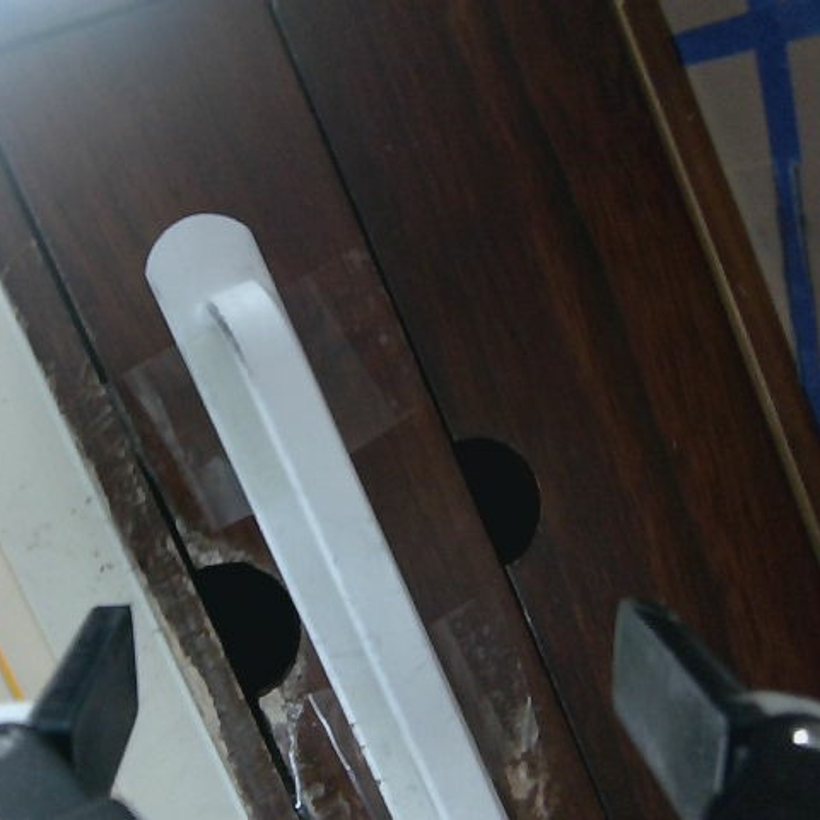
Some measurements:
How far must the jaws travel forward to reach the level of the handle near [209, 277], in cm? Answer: 5.8
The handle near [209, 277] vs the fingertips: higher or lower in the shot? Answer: higher
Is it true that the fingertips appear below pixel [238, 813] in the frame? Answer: no
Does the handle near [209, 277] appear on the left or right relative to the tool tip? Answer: left
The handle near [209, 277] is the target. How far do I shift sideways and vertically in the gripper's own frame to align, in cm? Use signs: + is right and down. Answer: [-4.0, -6.1]
